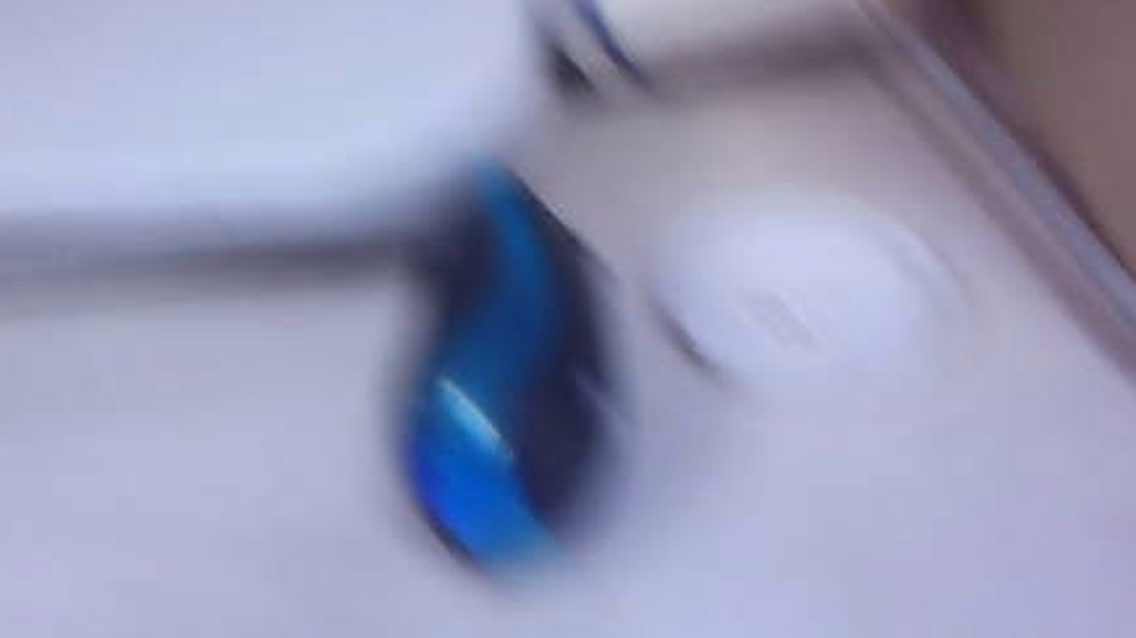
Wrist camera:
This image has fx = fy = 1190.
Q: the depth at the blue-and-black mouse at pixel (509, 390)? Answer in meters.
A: 0.241 m
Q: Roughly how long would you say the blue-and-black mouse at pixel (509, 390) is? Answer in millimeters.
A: 86 mm
